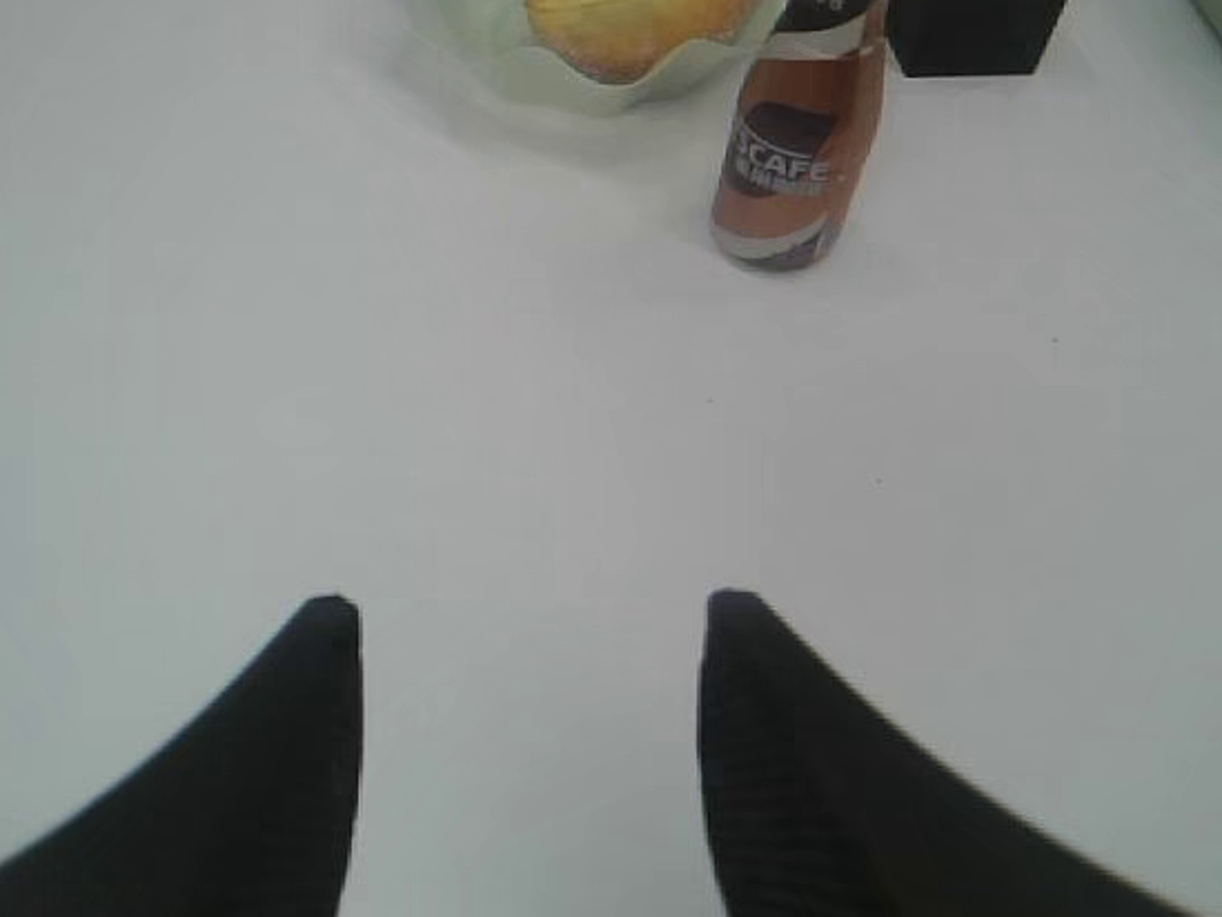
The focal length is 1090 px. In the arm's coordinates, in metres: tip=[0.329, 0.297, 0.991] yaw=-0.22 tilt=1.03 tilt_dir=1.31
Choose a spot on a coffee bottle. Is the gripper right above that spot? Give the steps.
Coffee bottle: pixel (809, 103)
Spot straight below the gripper: below the image
Error right in the image ≈ 0.120 m
Error up in the image ≈ 0.298 m
Image right, in the arm's axes = (cos(yaw), sin(yaw)) = (cos(-0.22), sin(-0.22)) = (0.976, -0.218)
Image up, in the arm's axes = (-sin(yaw), cos(yaw)) = (0.218, 0.976)
Move = error right * image right + error up * image up = 0.120 * (0.976, -0.218) + 0.298 * (0.218, 0.976) = (0.182, 0.265) m
Goal = tip + move = (0.329, 0.297) + (0.182, 0.265) = (0.511, 0.562) m
Length of the move = sqrt(0.182^2 + 0.265^2) = 0.321 m
Lined up (within 0.02 m)? 0.321 >= 0.02, so no
